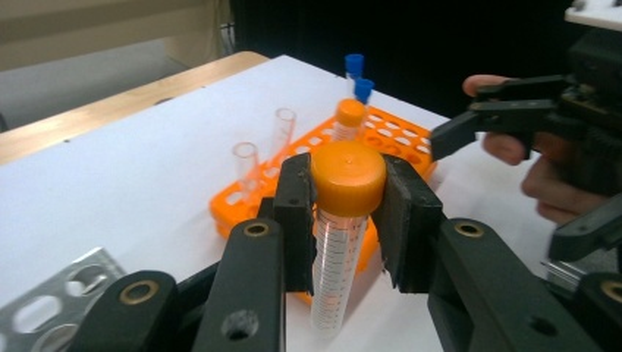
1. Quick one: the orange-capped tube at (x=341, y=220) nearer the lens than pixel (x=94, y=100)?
yes
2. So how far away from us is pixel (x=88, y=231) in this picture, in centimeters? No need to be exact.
Pixel (x=88, y=231) sits about 28 cm away.
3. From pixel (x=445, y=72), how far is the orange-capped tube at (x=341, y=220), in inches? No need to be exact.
Roughly 42 in in a straight line.
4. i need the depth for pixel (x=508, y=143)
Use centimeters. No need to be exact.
Maybe 22 cm.
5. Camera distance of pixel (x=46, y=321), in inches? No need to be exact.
Roughly 6 in.
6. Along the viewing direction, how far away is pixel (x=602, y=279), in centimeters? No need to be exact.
Close to 6 cm.
